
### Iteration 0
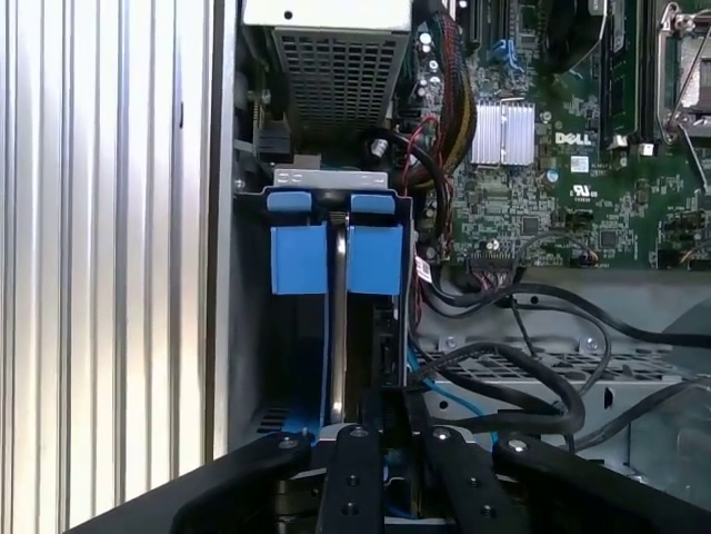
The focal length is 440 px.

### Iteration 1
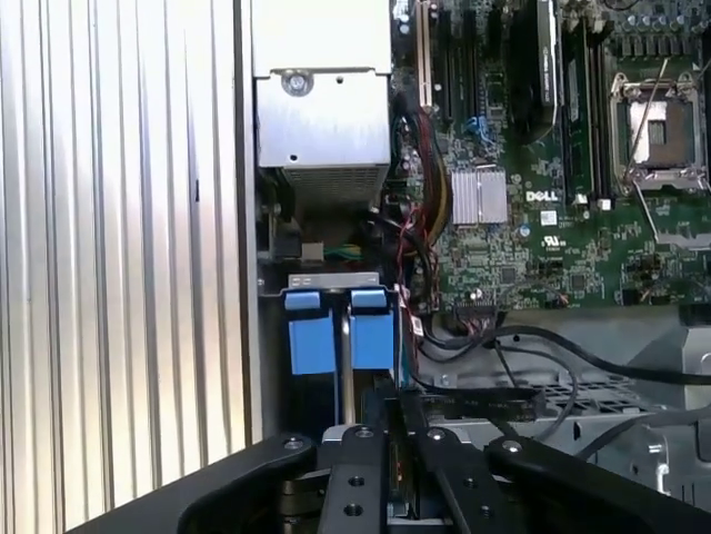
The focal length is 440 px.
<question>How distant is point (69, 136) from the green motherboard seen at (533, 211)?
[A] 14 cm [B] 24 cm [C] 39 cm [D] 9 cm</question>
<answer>[C]</answer>
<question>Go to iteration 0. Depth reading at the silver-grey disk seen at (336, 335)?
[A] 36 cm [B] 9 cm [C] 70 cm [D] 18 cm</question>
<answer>[D]</answer>
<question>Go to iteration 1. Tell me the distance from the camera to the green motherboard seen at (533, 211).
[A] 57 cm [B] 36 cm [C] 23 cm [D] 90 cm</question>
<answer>[B]</answer>
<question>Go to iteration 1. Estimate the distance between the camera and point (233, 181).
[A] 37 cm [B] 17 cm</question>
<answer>[A]</answer>
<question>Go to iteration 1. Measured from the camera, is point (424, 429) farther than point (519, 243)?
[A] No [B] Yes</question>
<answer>[A]</answer>
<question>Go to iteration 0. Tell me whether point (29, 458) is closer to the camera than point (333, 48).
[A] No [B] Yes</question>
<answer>[A]</answer>
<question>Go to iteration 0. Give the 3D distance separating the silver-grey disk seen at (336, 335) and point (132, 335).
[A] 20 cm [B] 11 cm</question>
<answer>[A]</answer>
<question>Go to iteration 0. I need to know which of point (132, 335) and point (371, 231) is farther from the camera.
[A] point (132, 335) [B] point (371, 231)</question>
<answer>[A]</answer>
